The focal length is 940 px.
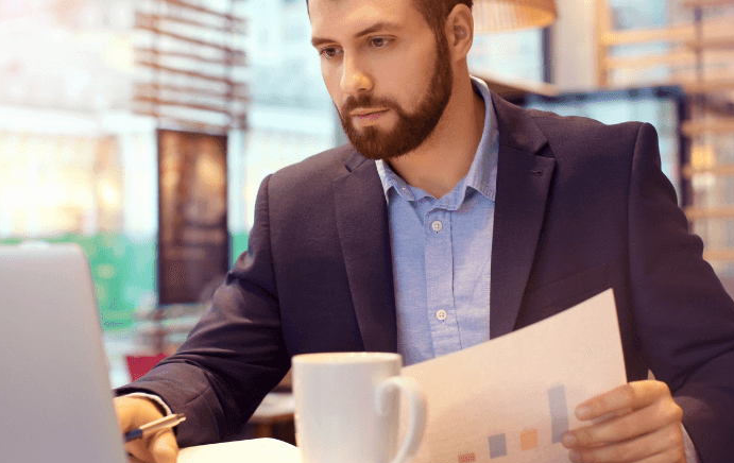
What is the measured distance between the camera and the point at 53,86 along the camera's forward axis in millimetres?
4250

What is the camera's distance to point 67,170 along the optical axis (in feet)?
14.1

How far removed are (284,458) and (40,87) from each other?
11.6 feet

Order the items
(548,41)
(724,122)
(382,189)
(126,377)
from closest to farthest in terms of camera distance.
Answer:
(382,189) → (126,377) → (724,122) → (548,41)

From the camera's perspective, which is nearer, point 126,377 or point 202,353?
point 202,353

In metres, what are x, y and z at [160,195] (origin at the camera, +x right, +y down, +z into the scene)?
(-1.02, -0.18, 4.64)

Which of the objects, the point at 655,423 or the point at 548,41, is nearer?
the point at 655,423

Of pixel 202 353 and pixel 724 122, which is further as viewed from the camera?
pixel 724 122

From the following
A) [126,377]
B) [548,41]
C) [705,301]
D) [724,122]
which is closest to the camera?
[705,301]

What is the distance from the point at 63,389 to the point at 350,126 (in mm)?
805

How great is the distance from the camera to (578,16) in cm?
716

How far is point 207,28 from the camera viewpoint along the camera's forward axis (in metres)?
4.93

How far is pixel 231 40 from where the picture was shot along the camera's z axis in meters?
5.09

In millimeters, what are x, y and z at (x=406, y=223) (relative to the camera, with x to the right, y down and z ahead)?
(68, -14, 1607)

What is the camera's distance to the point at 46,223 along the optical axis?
4.19m

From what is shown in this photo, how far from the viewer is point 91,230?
438cm

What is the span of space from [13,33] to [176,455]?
3474 millimetres

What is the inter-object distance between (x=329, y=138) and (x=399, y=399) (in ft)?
15.4

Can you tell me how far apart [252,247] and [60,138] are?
2.91 m

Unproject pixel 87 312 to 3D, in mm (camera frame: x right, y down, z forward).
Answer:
(-215, 62, 730)

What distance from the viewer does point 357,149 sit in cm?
150

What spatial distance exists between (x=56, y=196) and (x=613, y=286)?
3.31 meters

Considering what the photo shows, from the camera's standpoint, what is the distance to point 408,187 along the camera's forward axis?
161 centimetres
